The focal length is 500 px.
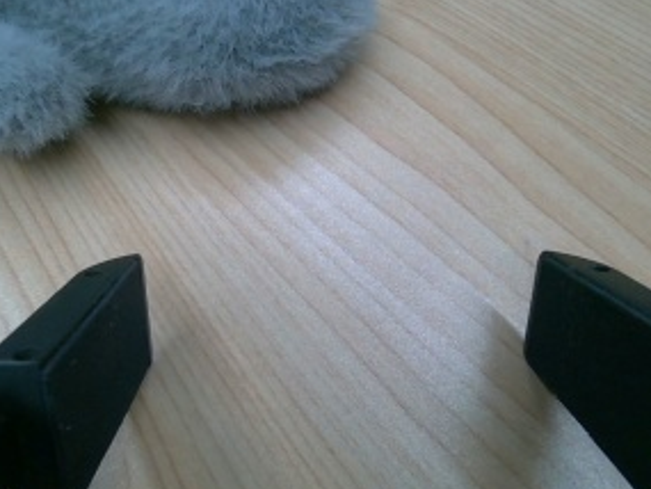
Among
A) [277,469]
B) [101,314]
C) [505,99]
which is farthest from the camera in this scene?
[505,99]

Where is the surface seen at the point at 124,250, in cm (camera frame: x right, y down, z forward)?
(-4.7, 0.1, 11.2)

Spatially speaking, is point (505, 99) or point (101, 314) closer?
point (101, 314)

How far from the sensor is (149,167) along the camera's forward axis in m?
0.124

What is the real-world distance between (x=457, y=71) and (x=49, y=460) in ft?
0.451

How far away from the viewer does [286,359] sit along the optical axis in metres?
0.102

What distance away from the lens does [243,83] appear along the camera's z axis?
122 millimetres

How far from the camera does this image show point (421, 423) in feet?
0.321

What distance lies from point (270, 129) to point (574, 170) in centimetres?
8.0

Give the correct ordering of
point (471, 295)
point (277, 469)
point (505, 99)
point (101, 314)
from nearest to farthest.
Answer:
point (101, 314)
point (277, 469)
point (471, 295)
point (505, 99)

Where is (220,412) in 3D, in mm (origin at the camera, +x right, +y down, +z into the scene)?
(-21, 33, 96)

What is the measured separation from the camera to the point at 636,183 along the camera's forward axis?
131 mm

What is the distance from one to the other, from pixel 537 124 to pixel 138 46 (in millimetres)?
105

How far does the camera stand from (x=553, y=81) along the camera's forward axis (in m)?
0.147

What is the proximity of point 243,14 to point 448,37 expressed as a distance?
0.227 feet

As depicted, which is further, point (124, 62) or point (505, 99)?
point (505, 99)

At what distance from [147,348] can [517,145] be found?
105 mm

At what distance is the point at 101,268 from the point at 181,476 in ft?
0.136

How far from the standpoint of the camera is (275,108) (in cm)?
13.6

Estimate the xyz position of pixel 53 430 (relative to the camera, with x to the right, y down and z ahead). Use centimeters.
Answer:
(-3.3, 2.3, 5.8)

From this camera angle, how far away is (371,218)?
0.121 m

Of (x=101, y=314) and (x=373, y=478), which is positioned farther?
(x=373, y=478)

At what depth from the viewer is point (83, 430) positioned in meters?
0.065
